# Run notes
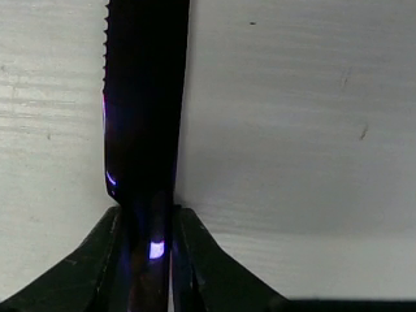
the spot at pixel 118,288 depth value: 4.1 inches.
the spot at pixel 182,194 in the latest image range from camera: 5.7 inches.
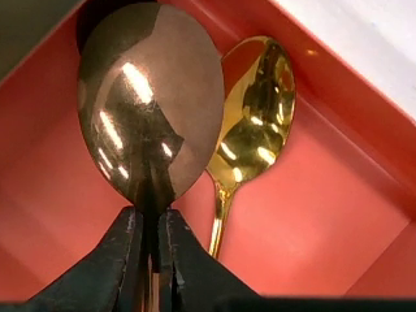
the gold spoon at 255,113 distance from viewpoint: 8.6 inches.
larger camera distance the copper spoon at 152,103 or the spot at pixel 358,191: The spot at pixel 358,191.
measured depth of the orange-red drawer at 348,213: 10.1 inches.
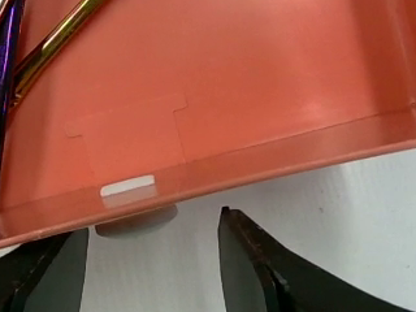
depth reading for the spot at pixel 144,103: 6.4 inches.
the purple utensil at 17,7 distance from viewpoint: 5.8 inches.
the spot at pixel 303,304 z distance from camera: 3.1 inches.
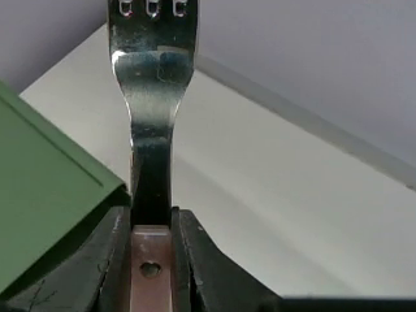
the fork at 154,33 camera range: 5.3 inches.
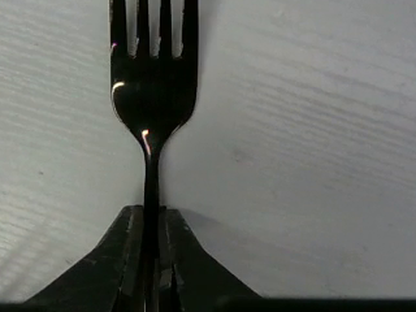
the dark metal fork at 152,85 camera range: 5.3 inches.
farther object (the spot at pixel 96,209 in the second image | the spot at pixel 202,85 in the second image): The spot at pixel 96,209 in the second image.
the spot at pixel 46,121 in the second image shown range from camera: 9.4 inches.
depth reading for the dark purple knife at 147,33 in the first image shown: 4.8 inches.
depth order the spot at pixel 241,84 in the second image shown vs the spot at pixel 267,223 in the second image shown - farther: The spot at pixel 267,223 in the second image shown.
